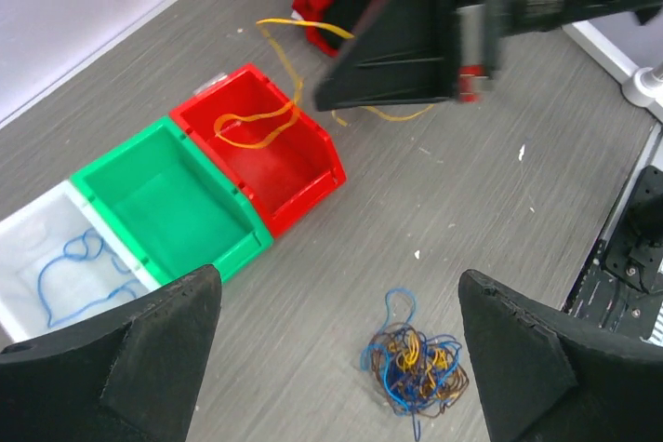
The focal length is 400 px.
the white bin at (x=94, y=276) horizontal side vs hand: left
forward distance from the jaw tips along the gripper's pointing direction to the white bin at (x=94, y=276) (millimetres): 164
